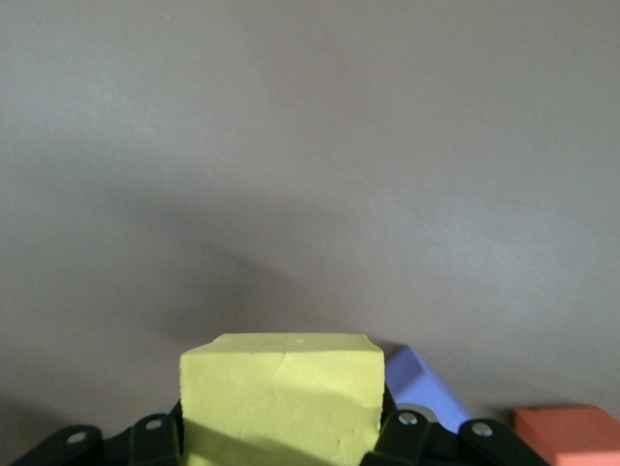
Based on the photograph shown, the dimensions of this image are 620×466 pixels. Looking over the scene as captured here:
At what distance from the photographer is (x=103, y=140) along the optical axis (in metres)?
0.314

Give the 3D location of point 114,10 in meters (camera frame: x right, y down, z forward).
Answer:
(-0.154, -0.175, 0.311)

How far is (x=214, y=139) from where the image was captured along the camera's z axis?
306mm

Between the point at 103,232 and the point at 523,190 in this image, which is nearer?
the point at 523,190

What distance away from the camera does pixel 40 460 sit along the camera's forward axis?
0.097m

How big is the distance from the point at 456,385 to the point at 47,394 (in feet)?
1.077

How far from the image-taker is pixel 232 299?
12.11 inches

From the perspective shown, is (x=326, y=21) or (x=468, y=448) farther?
(x=326, y=21)

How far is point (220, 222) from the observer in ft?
1.008

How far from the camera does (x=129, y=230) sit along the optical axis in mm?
314

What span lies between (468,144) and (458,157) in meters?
0.011

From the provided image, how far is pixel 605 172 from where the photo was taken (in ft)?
0.924

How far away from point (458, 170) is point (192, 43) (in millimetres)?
226

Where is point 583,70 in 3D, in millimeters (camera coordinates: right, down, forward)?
(200, -118, 282)

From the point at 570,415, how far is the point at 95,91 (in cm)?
43.6

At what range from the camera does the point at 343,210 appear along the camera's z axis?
0.981 feet
